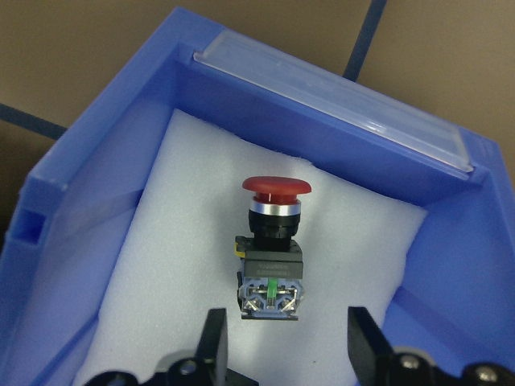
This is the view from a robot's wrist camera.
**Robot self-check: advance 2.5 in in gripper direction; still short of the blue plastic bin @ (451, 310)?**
No.

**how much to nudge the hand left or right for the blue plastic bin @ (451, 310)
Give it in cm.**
8.9 cm to the right, approximately.

